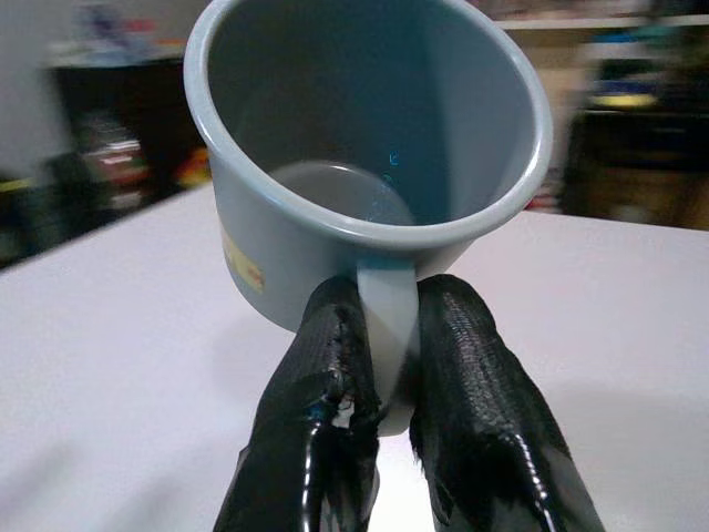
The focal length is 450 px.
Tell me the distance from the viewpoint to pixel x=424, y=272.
9.6 centimeters.

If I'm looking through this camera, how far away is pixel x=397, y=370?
7.8 centimeters.

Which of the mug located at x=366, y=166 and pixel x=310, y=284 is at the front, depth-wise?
Pixel x=310, y=284.

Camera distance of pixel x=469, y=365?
6.4 centimeters.

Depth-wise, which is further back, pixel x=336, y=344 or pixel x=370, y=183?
Pixel x=370, y=183.

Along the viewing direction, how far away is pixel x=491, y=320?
7.5 centimeters.

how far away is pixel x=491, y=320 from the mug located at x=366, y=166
10.7 centimeters.

